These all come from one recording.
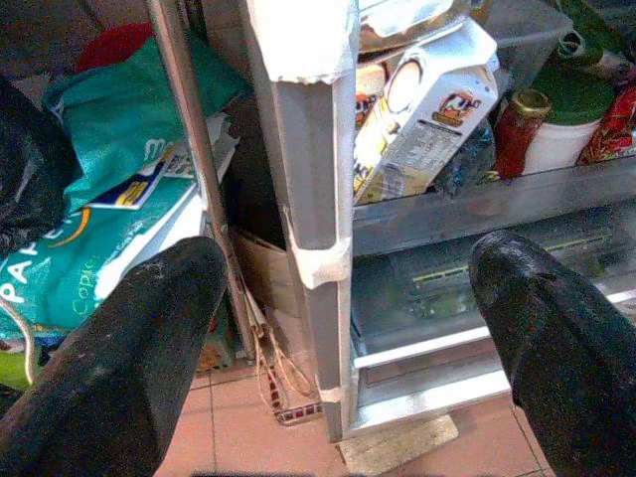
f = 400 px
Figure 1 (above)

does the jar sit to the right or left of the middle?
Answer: right
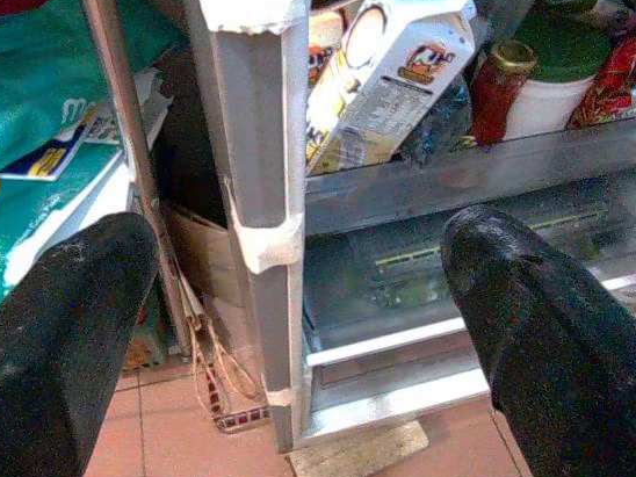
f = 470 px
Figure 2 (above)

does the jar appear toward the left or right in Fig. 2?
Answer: right
